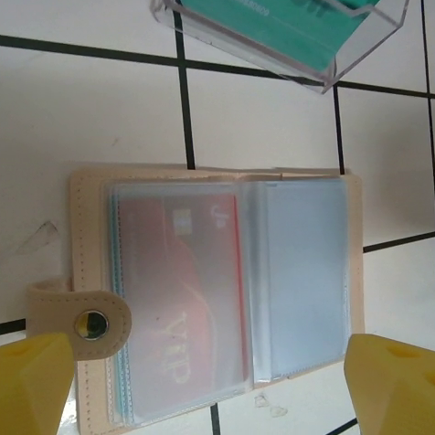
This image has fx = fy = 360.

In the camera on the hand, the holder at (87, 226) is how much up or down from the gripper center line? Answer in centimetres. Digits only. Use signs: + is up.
0.9
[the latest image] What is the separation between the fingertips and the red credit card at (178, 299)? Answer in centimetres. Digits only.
5.7
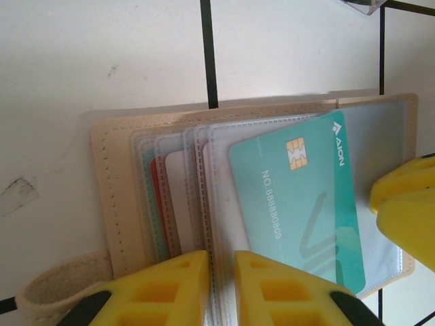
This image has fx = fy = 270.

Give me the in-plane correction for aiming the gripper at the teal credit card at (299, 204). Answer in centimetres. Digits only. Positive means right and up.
3.2, 1.0
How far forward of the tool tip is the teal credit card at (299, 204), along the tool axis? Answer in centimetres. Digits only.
2.1
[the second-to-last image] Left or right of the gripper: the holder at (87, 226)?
left
